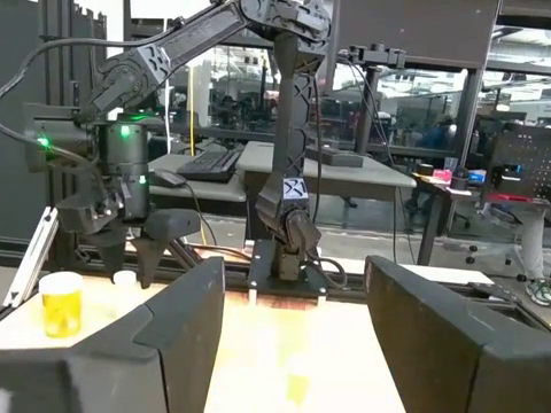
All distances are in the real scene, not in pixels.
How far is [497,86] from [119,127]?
393.7cm

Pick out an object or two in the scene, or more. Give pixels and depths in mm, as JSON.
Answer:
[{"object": "yellow-bodied bottle", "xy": [60, 303], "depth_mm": 415}]

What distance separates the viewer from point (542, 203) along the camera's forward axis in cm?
212.5

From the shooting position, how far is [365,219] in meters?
3.512

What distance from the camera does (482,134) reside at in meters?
3.376

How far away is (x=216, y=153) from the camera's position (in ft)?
4.442

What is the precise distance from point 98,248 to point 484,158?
2.251 m

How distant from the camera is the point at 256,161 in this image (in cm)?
99.5

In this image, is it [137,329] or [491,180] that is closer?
[137,329]

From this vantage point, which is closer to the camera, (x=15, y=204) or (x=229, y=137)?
(x=15, y=204)

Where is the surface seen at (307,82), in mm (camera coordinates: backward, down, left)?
(-511, -171, -43)

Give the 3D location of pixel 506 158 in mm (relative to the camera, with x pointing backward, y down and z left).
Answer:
(-2051, -260, -1260)

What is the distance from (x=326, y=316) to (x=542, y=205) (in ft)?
7.133

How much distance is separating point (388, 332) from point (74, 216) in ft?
1.290

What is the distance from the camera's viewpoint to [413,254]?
3079mm

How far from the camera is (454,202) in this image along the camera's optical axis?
2.266 metres

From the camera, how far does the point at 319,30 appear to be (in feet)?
1.574

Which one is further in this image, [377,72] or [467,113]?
[467,113]
